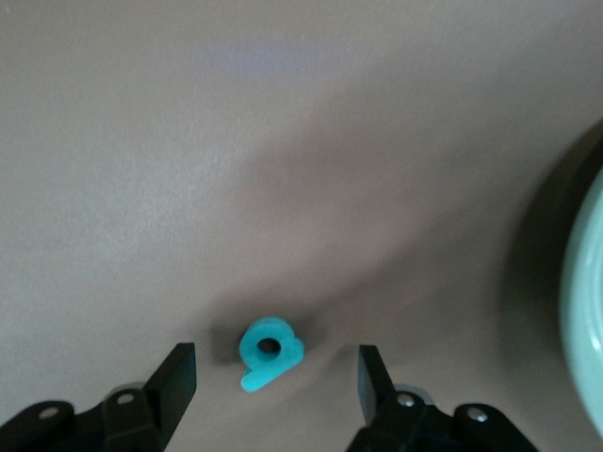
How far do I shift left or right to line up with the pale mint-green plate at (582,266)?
right: 0.11 m
